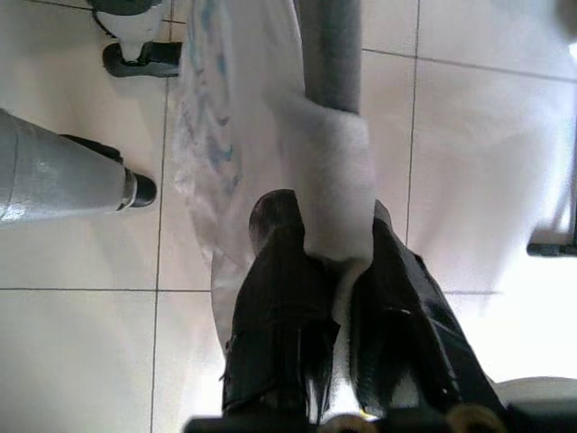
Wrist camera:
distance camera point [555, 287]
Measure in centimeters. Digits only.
88.8
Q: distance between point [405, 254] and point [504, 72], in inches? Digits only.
41.0
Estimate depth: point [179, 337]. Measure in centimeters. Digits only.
78.8
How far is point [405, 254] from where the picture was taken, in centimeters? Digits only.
6.7
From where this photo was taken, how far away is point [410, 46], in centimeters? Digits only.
86.4
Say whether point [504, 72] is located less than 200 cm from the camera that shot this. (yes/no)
yes
